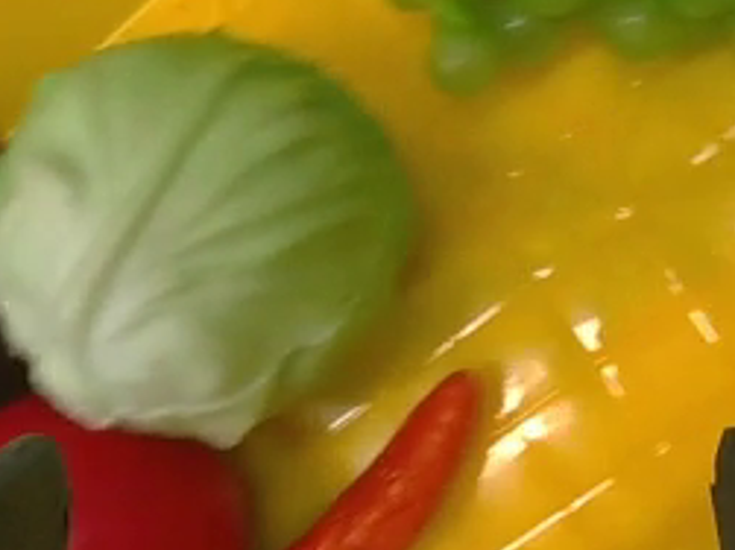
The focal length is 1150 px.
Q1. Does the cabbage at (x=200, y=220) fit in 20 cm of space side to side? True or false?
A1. true

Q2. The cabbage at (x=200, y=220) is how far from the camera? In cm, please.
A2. 23.5

